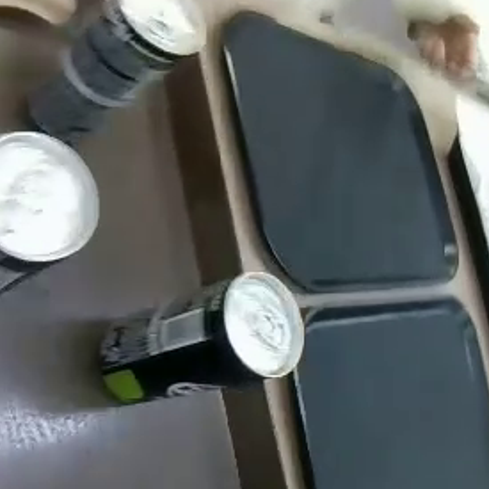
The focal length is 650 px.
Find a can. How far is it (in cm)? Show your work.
Position in the image: (232, 335)
Edge pixels: (189, 298), (211, 388)
Span in the image = √((211 − 189)² + (388 − 298)²) = 93 px
True span ≈ 4.5 cm
Distance from the camera = focal length × true span ÷ span in the image = 650 × 4.5 ÷ 93 = 31.5 cm
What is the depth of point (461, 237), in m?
0.79
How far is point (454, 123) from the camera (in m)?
0.86
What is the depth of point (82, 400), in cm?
35.5
